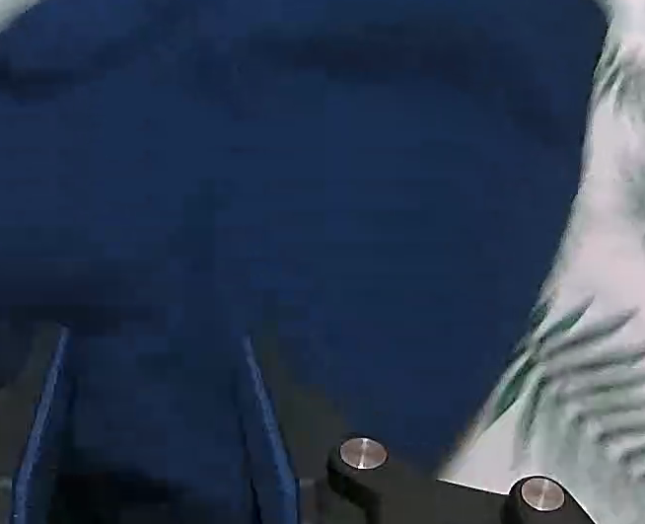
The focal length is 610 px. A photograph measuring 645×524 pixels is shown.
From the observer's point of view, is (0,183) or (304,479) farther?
(0,183)

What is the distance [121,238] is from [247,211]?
0.118ft

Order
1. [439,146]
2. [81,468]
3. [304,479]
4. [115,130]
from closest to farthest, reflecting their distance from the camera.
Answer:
[304,479] → [81,468] → [115,130] → [439,146]

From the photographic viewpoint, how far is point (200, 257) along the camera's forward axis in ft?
0.52

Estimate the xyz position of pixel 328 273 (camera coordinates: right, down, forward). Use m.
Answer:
(0.002, 0.003, 0.166)

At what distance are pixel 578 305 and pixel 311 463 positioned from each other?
0.17 m

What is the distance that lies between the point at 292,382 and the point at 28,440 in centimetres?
4.3

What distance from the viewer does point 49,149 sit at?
163 mm

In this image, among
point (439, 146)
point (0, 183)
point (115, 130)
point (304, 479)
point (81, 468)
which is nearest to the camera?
point (304, 479)

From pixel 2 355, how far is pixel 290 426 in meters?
0.09

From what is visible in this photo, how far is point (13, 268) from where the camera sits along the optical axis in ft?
0.46

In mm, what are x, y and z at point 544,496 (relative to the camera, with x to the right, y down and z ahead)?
(34, 34, 79)

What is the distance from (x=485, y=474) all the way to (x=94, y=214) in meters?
0.14

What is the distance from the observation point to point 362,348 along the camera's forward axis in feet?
0.52

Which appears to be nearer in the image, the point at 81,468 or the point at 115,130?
the point at 81,468

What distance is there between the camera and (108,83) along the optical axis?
0.18 m

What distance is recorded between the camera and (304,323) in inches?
6.17

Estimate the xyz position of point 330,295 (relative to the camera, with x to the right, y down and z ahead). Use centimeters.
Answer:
(0.2, 0.9, 16.2)

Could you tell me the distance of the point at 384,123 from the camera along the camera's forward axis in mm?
199

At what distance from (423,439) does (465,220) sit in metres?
0.07

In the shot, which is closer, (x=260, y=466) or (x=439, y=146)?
(x=260, y=466)

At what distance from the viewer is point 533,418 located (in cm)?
19.3

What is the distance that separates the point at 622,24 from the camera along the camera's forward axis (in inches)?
13.55
